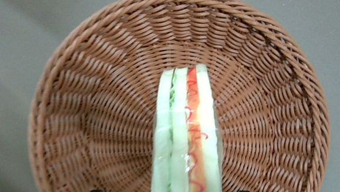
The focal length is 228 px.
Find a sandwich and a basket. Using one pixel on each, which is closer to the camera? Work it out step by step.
Sandwich: at (187, 147), depth ~ 16.8 cm
Basket: at (89, 124), depth ~ 25.8 cm
Comparison: 16.8 < 25.8
Closer to the camera: sandwich
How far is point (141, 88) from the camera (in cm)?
25.2
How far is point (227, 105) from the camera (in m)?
0.251
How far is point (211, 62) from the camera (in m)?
0.249
